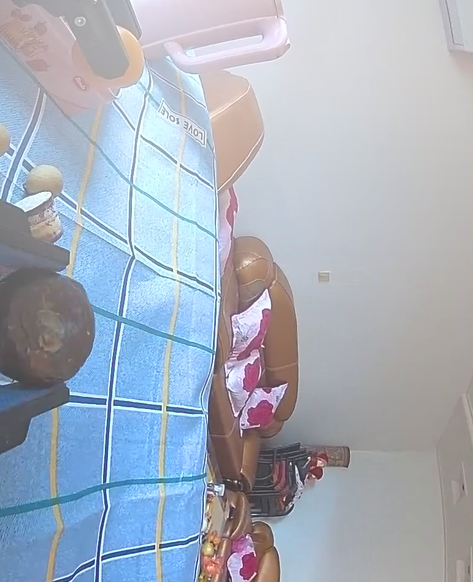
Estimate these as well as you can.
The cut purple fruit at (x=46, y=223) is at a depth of 21 centimetres.
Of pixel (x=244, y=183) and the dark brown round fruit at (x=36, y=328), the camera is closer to the dark brown round fruit at (x=36, y=328).
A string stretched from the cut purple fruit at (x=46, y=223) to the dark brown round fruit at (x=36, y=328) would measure 14 centimetres.
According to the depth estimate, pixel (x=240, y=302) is 251 centimetres from the camera.
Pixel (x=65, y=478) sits 24 centimetres from the camera.
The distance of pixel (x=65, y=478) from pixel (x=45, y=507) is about 3 centimetres.
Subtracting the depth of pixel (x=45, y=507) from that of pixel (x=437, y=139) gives 200 centimetres.
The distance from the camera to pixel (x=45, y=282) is 10 centimetres.
